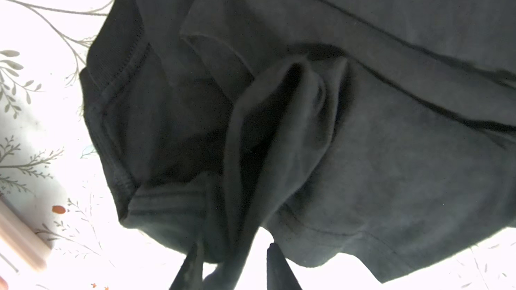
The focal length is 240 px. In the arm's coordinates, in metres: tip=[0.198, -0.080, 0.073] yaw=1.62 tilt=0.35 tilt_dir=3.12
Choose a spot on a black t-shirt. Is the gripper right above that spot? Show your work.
Black t-shirt: pixel (370, 131)
Going straight down, the gripper lands at: (228, 192)
Error right in the picture ~ 0.064 m
Error up in the picture ~ 0.045 m
Picture right, in the arm's axes = (cos(yaw), sin(yaw)) = (cos(1.62), sin(1.62)) = (-0.049, 0.999)
Picture up, in the arm's axes = (-sin(yaw), cos(yaw)) = (-0.999, -0.049)
Move = error right * picture right + error up * picture up = 0.064 * (-0.049, 0.999) + 0.045 * (-0.999, -0.049) = (-0.048, 0.062) m
Target = tip + move = (0.198, -0.080) + (-0.048, 0.062) = (0.150, -0.018) m
Length of the move = sqrt((-0.048)**2 + 0.062**2) = 0.078 m
Lined up (within 0.02 m)? 0.078 >= 0.02, so no
